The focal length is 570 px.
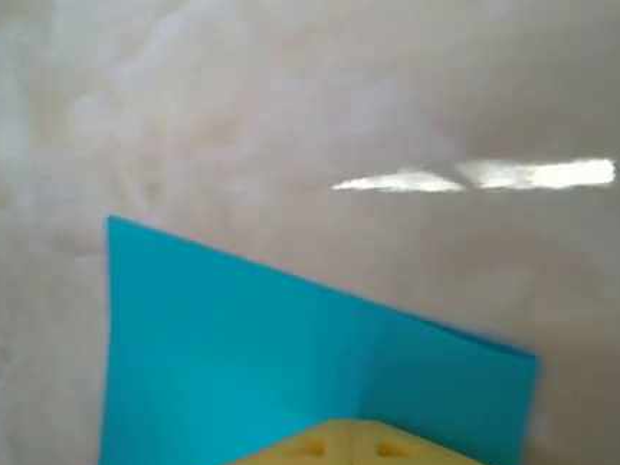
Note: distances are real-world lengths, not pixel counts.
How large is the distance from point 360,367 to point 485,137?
1.61 inches

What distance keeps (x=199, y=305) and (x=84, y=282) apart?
0.127 ft

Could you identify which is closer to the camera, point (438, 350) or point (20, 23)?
point (438, 350)

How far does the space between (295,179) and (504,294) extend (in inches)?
1.49

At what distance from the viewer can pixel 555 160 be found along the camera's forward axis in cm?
6.9

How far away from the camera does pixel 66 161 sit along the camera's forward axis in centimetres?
13.0

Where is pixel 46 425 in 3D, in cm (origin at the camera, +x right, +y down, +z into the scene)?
(-7.1, 5.3, 15.8)

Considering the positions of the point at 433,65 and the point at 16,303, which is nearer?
the point at 433,65

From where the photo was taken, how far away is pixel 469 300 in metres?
0.08

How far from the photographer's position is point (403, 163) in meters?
0.08

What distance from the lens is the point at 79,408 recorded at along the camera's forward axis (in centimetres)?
14.6

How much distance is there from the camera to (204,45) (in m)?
0.10

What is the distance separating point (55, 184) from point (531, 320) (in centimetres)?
10.9

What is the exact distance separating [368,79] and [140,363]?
8.1 cm

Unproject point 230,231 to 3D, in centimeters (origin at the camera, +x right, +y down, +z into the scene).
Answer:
(-1.4, 0.0, 10.4)

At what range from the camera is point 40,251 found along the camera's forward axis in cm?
14.3

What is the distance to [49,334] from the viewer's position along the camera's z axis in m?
0.15

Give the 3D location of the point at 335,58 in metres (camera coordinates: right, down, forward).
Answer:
(0.004, -0.026, 0.085)

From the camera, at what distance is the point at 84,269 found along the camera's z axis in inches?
5.25

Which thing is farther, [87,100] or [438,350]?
[87,100]

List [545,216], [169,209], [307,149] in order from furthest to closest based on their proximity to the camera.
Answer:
[169,209]
[307,149]
[545,216]

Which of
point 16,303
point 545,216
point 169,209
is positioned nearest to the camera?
point 545,216

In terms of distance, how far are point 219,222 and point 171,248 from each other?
0.048 ft
